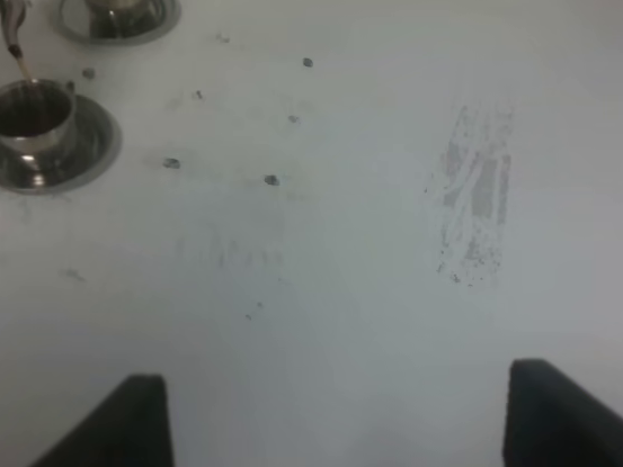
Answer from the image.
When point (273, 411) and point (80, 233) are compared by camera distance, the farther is point (80, 233).
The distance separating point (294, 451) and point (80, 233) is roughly 6.8 in.
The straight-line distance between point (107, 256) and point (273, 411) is 5.1 in.
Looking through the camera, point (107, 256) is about 14.8 in away.
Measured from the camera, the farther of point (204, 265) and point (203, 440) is point (204, 265).
